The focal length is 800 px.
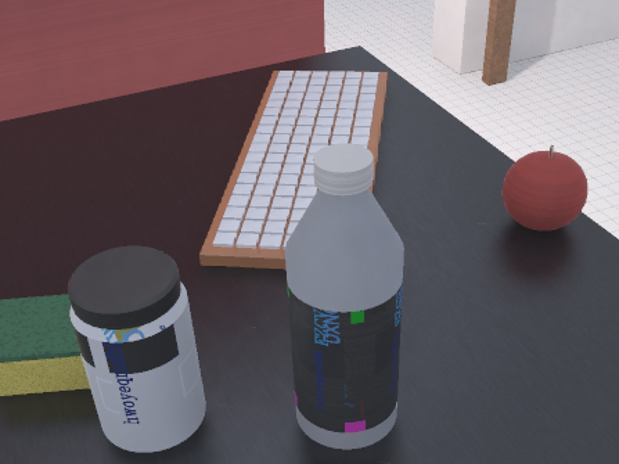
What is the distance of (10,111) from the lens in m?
1.013

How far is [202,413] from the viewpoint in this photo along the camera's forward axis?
497mm

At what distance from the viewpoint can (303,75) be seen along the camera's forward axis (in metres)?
0.903

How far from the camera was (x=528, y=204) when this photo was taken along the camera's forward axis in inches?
25.01

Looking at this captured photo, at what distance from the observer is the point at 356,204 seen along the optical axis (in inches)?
16.01

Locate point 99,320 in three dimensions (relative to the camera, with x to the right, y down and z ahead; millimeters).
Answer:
(-112, 47, 423)

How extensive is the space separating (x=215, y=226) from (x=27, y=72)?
470 millimetres

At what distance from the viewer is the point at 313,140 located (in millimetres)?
776

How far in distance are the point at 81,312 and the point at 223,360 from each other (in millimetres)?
146

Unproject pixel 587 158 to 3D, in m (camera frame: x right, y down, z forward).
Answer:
(0.682, -0.178, 1.997)

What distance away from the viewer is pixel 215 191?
73.8 centimetres

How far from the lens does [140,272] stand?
44.5cm

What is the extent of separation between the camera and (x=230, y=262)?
0.636 meters

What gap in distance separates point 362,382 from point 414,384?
0.281ft

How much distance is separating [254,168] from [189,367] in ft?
1.000

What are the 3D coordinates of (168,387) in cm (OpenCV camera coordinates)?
(-8.2, 8.9, 45.5)
